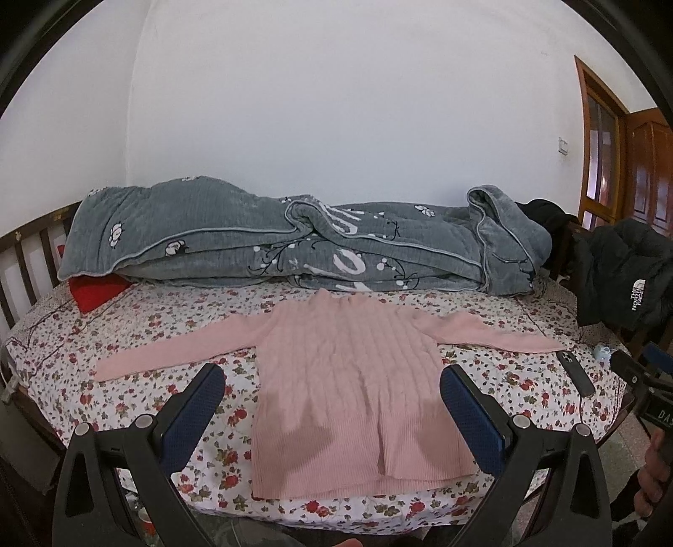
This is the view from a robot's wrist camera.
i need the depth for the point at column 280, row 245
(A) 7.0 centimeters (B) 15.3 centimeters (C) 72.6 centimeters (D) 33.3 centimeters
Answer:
(C) 72.6 centimeters
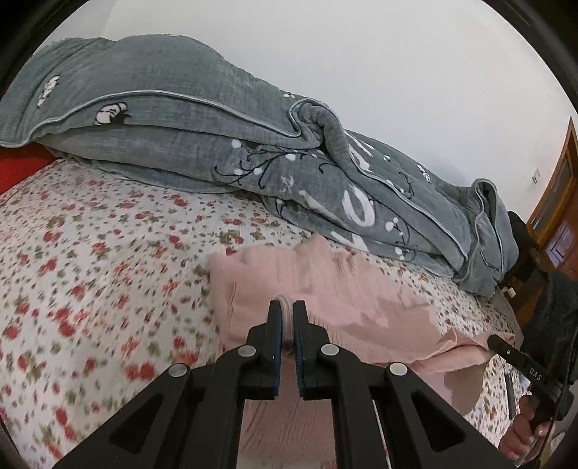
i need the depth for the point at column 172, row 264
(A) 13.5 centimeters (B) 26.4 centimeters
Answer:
(B) 26.4 centimeters
